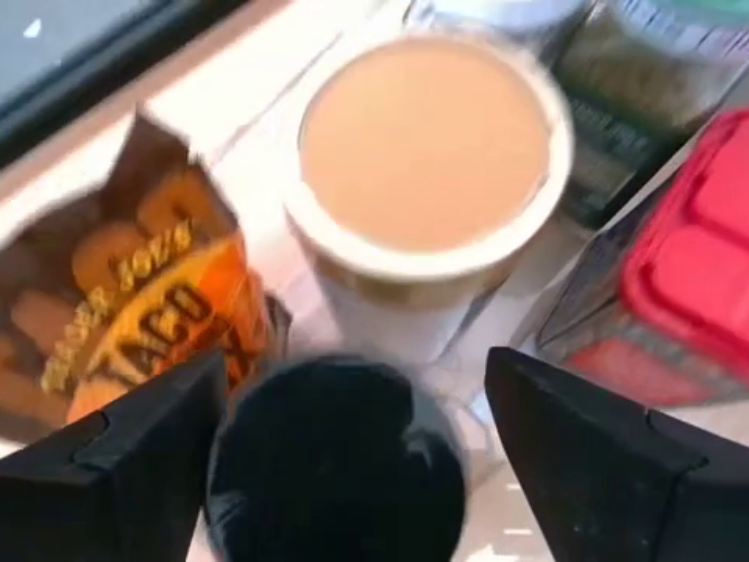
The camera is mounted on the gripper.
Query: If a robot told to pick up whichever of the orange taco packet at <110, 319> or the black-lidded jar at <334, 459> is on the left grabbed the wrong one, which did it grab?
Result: The black-lidded jar.
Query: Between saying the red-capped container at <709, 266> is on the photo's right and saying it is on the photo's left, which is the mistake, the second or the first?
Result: The second.
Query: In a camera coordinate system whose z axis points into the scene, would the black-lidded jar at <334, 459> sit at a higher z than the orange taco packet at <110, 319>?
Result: No.
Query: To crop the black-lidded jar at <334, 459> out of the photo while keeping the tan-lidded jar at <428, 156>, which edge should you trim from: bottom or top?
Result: Bottom.
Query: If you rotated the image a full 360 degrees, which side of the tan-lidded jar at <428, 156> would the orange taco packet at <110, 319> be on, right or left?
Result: Left.
